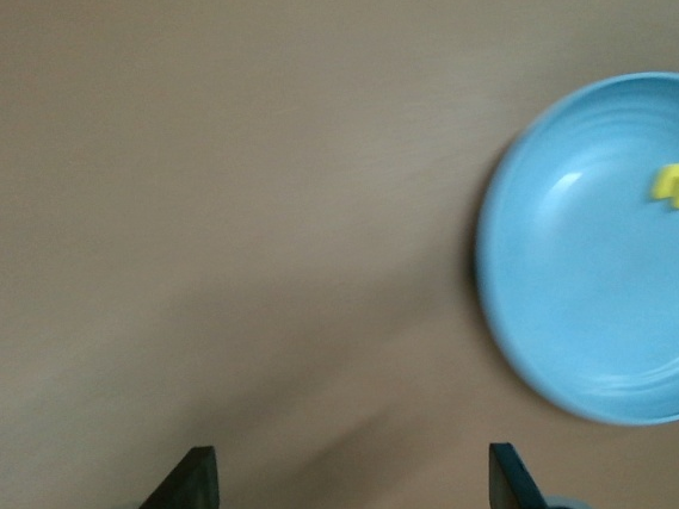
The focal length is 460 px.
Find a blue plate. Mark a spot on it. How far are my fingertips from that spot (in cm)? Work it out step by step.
Where the fingertips would meet: at (354, 451), depth ~ 16.4 cm
Blue plate: at (597, 305), depth ~ 27.5 cm
Forward = object depth - fingertip depth = 27.5 - 16.4 = 11.1 cm
Right of the fingertips ~ 13.8 cm
Down from the fingertips ~ -4.6 cm
Straight-line distance = sqrt(forward**2 + right**2 + down**2) = sqrt(11.1**2 + 13.8**2 + (-4.6)**2) = 18.3 cm
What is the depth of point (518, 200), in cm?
26.3
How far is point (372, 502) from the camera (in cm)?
27.4
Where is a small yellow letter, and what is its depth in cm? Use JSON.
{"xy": [677, 185], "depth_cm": 27.1}
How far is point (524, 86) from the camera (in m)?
0.267
